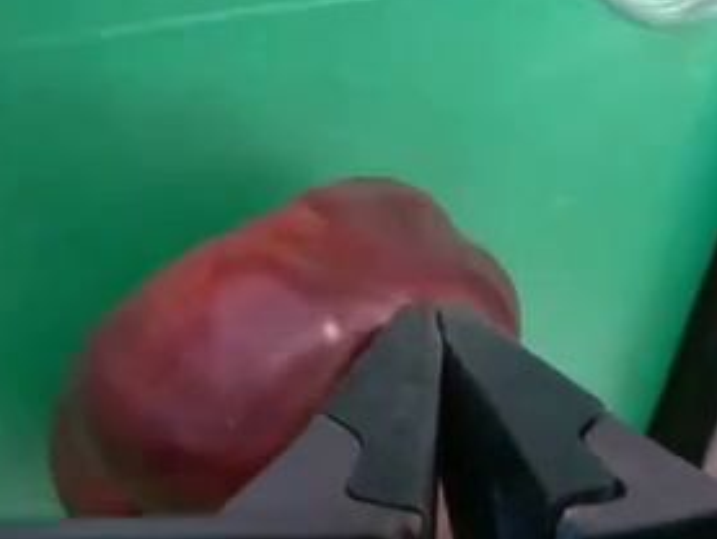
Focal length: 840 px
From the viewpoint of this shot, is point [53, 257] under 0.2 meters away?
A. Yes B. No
A.
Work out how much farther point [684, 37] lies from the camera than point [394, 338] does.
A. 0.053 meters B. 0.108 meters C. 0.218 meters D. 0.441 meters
B.
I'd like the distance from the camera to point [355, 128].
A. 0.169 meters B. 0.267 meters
A.
